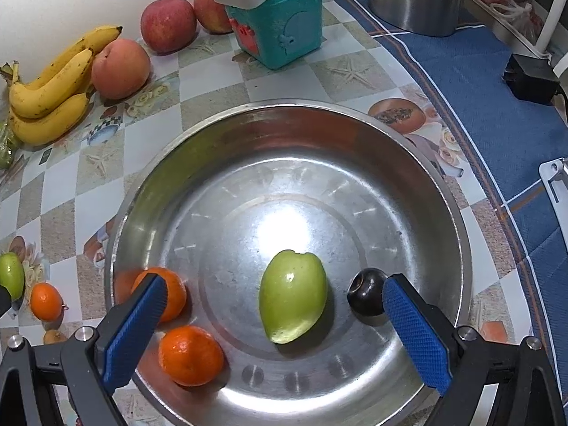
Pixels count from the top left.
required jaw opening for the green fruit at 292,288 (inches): 1.4
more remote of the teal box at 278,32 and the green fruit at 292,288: teal box
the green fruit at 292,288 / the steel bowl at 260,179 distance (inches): 3.6
